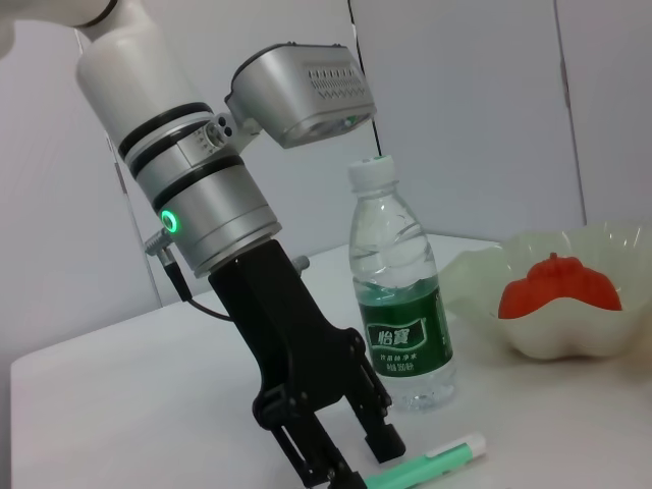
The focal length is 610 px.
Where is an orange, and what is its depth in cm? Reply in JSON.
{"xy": [559, 286], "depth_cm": 45.1}
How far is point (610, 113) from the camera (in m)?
0.603
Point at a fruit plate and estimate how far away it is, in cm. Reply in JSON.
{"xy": [479, 280], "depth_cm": 56.1}
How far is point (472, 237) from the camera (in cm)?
86.6
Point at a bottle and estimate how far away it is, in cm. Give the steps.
Location: (397, 311)
Edges: (371, 160), (421, 409)
Apparent span = √((421 - 371)² + (409 - 160)²) = 254 px
True span ≈ 17.6 cm
Depth = focal length · true span / apparent span = 610 · 17.6 / 254 = 42.3 cm
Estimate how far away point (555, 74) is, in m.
0.647
